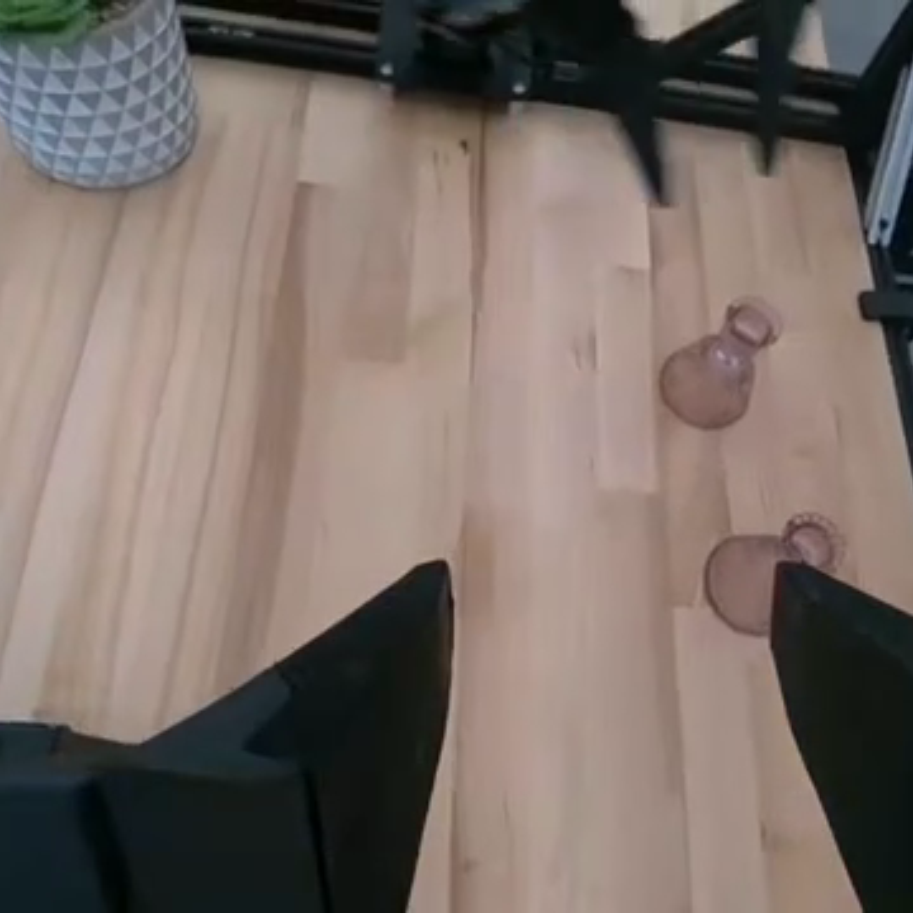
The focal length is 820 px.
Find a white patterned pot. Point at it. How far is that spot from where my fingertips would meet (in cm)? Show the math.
Where the fingertips would meet: at (620, 607), depth ≈ 11.0 cm
White patterned pot: at (95, 100), depth ≈ 51.8 cm
Forward = object depth - fingertip depth = 51.8 - 11.0 = 40.8 cm
Right of the fingertips ≈ -29.6 cm
Down from the fingertips ≈ -25.1 cm
Distance = √(forward² + right² + down²) = √(40.8² + (-29.6)² + (-25.1)²) = 56.3 cm
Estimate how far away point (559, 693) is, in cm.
50.3
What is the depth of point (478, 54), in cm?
67.6
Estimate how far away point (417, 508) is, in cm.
53.4
